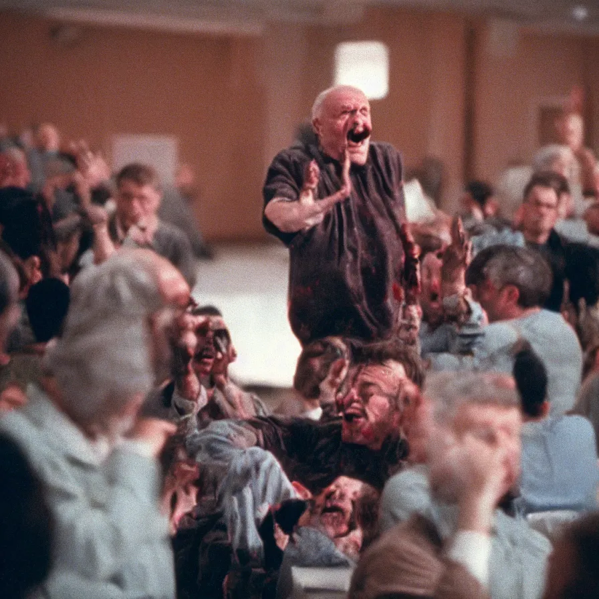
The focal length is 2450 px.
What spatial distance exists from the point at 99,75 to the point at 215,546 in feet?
83.0

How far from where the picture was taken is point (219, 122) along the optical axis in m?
32.5

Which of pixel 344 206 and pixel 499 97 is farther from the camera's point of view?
pixel 499 97

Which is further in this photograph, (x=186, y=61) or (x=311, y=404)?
(x=186, y=61)

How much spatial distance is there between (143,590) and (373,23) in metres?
23.7

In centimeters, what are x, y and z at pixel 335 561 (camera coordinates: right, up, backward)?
(8, -58, -543)

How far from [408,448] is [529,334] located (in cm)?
153

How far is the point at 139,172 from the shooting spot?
32.5ft

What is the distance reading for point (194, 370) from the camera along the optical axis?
20.2ft

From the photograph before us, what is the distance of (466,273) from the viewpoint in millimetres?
7422

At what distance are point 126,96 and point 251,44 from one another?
2.15 meters

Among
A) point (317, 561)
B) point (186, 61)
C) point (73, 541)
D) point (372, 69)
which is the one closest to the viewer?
point (73, 541)

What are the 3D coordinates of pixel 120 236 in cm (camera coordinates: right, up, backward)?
(-69, 24, -945)

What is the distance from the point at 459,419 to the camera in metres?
3.98

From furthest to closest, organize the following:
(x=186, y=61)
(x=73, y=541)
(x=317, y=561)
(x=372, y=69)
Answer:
(x=186, y=61) > (x=372, y=69) > (x=317, y=561) > (x=73, y=541)

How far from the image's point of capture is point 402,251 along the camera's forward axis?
6898 millimetres

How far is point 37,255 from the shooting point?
7.55 m

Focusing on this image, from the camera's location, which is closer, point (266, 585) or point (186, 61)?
point (266, 585)

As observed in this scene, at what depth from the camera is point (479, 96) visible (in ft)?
91.1

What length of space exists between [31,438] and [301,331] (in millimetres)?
3324

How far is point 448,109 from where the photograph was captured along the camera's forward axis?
27656 mm

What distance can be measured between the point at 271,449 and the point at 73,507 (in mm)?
2270

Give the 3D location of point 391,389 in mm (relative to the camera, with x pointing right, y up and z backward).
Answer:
(214, -209, -5695)
